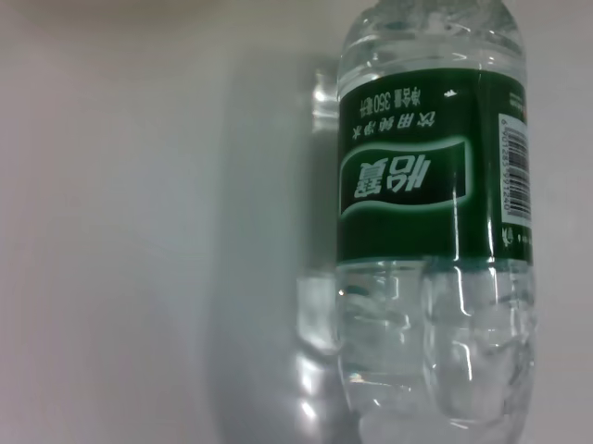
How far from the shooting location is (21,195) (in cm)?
17.9

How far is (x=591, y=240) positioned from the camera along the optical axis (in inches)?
9.54

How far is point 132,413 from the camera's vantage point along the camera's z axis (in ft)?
0.598

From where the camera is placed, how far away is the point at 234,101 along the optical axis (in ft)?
0.663

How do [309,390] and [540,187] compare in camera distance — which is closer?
[309,390]

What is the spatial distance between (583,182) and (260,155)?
0.142 m

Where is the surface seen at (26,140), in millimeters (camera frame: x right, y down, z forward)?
(-84, -27, 181)

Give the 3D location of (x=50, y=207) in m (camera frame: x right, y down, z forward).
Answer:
(-0.076, -0.005, 0.181)

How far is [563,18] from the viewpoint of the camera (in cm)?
24.9

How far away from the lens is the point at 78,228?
0.600ft

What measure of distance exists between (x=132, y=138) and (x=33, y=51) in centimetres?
4.1

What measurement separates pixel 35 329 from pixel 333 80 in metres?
0.134

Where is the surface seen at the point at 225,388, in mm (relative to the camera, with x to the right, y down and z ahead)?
(-22, 56, 192)

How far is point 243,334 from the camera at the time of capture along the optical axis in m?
0.195

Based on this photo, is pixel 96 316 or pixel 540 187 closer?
pixel 96 316

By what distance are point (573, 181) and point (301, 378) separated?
0.144 metres

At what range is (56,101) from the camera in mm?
184

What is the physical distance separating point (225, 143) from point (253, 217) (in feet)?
0.092

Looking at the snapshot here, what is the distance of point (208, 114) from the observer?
199mm

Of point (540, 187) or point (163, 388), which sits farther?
point (540, 187)

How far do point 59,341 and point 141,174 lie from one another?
0.194 feet
